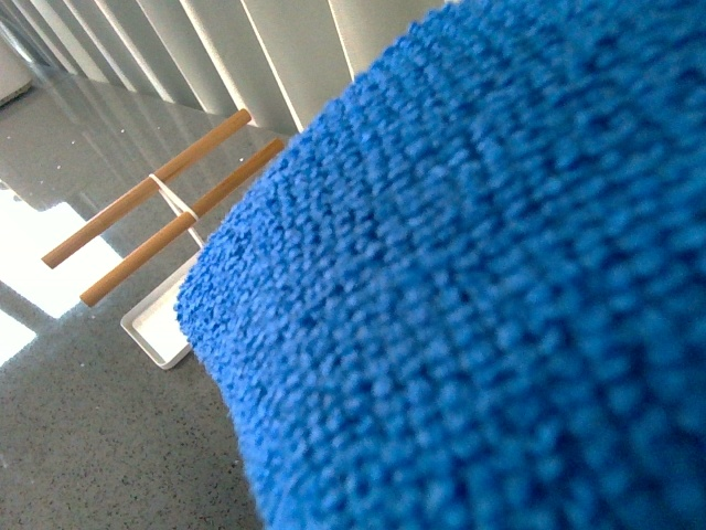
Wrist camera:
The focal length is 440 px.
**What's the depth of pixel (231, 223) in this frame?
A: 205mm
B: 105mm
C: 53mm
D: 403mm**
B

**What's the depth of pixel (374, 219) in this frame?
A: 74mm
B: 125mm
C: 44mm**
A

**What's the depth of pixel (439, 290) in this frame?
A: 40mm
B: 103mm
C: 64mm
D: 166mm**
C

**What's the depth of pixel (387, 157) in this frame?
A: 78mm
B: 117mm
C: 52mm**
A

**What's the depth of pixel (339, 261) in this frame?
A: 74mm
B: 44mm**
A

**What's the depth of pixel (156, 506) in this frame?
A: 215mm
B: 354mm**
B

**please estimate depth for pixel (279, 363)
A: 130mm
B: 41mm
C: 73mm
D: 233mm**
C

